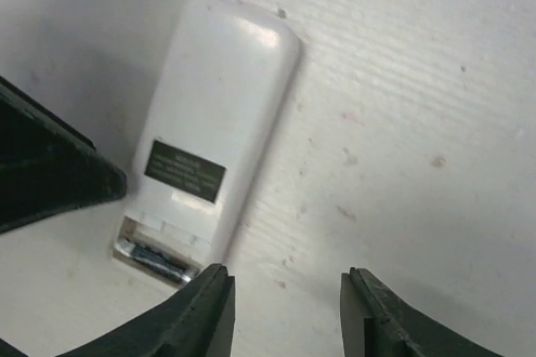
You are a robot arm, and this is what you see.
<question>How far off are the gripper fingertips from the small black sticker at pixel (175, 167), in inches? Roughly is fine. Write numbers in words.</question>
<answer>Three inches</answer>
